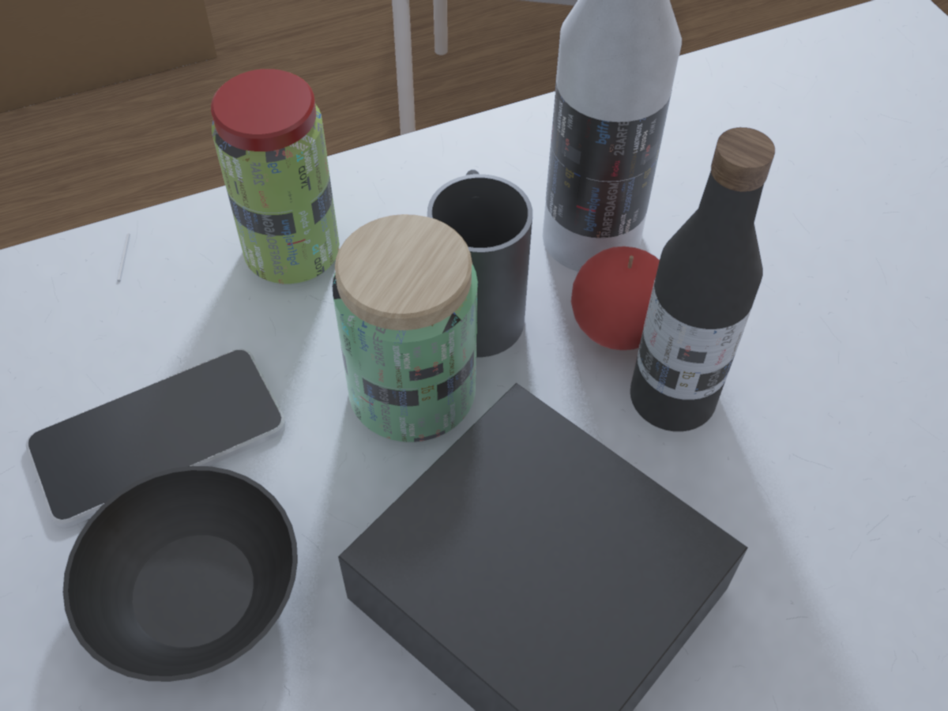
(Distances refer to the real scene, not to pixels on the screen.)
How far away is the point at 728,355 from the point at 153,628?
1.259 ft

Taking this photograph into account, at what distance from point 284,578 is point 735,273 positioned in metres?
0.315

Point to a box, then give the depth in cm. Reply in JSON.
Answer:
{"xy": [539, 567], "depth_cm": 59.0}

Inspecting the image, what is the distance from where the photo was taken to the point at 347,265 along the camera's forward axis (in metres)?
0.617

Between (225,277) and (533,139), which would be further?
(533,139)

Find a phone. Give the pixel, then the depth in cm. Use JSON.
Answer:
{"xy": [153, 434], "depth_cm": 70.0}

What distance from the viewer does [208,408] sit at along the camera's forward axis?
28.02 inches

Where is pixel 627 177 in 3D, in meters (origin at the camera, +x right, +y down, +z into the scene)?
(0.104, -0.120, 0.714)

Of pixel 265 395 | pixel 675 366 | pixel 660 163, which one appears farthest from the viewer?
pixel 660 163

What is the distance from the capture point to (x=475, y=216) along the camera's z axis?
72.4 cm

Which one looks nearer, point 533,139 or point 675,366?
point 675,366

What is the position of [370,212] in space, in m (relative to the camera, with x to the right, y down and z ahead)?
(-0.081, -0.112, 0.828)

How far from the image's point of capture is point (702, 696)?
0.610 m

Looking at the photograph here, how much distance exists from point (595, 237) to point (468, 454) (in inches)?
8.41

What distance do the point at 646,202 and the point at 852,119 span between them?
25.6 cm

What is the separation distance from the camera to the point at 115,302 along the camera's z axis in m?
0.774

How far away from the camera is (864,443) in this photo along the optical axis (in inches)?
27.93

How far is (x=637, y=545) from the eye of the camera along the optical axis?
59.8 cm

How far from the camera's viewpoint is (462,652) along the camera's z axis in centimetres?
56.2
